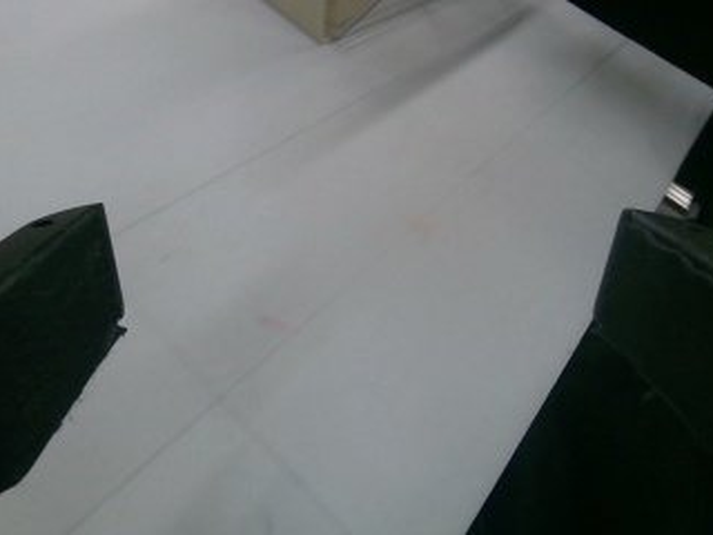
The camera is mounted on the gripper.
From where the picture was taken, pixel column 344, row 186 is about 0.28 m away.
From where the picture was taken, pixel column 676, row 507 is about 0.22 m away.
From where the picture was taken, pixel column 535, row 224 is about 0.32 m away.
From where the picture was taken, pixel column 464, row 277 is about 0.27 m away.
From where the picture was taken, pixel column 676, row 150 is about 0.42 m away.
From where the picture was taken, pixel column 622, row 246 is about 0.08 m away.
